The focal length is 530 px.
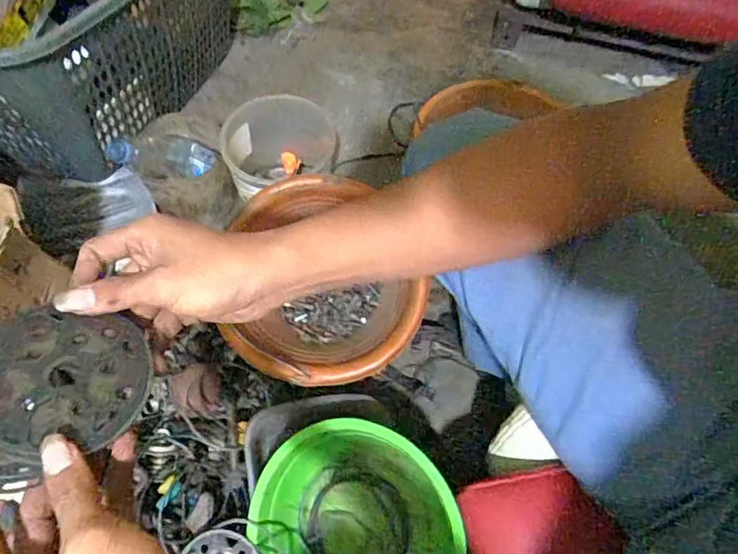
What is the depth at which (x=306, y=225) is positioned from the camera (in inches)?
13.76

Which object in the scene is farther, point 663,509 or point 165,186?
point 165,186

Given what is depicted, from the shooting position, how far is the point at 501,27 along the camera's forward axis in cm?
112.3

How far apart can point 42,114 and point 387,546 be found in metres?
0.716

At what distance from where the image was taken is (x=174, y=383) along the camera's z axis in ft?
2.199

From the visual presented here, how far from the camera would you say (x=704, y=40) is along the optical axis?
1.074m

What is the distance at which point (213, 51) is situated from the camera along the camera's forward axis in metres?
0.955

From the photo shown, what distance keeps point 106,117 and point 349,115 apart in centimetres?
44.9

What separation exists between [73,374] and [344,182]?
1.388 ft

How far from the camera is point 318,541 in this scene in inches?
25.77

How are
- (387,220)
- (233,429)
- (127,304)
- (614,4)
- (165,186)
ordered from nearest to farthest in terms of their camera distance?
(127,304)
(387,220)
(233,429)
(165,186)
(614,4)

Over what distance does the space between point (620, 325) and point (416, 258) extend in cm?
19.2

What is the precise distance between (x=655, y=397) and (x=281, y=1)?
3.359 ft

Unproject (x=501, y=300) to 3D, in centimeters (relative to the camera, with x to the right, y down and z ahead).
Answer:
(11.3, 1.8, 48.0)

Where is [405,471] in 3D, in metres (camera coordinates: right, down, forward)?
(0.038, 0.223, 0.652)

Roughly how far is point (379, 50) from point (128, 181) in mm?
589

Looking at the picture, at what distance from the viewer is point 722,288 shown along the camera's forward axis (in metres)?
0.418

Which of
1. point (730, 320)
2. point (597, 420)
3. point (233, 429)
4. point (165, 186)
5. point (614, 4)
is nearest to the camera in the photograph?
point (730, 320)

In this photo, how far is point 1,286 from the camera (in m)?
0.521

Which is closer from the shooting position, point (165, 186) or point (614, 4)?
point (165, 186)

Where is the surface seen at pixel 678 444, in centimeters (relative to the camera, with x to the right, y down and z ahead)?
(23.6, 12.6, 45.1)

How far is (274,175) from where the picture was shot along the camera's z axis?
929 millimetres

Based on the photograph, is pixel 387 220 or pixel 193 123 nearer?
pixel 387 220
